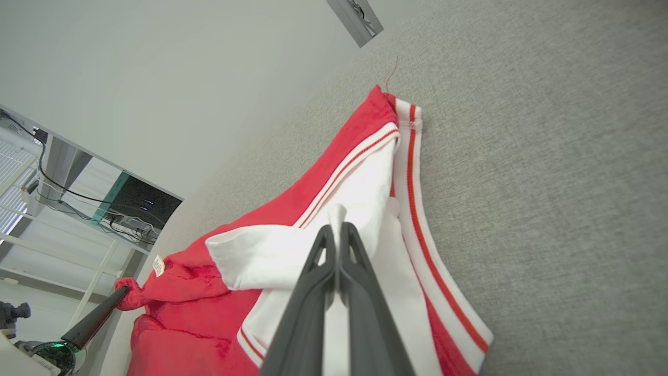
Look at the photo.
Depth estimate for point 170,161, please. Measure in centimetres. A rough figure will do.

approx. 97 cm

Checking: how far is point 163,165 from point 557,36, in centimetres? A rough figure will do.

approx. 116 cm

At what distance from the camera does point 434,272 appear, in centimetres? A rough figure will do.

approx. 13 cm

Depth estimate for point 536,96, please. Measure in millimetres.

approx. 137 mm

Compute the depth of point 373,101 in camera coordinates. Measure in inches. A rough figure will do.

approx. 7 in

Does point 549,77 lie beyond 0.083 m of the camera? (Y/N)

Y

